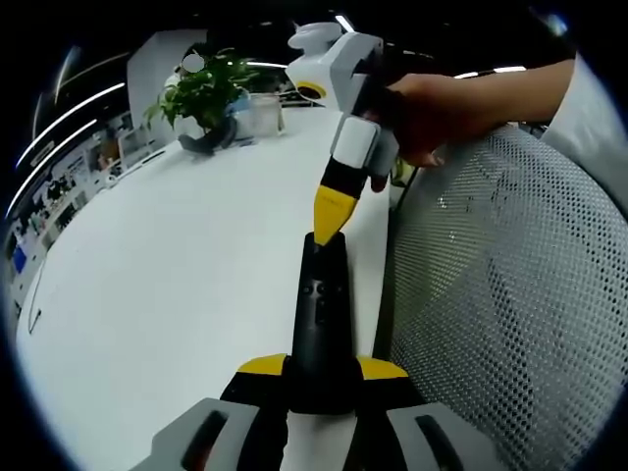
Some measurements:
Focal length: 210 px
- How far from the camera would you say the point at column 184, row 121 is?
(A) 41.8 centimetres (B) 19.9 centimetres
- A
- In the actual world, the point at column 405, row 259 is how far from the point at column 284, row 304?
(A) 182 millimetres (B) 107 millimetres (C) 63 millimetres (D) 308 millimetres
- B
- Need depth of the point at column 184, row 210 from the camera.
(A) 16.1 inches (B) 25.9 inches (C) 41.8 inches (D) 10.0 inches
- D
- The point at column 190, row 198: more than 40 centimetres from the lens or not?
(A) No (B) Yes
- A
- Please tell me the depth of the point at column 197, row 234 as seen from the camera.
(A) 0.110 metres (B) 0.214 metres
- B
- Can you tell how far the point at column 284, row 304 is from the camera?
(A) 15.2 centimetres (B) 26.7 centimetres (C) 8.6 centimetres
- A
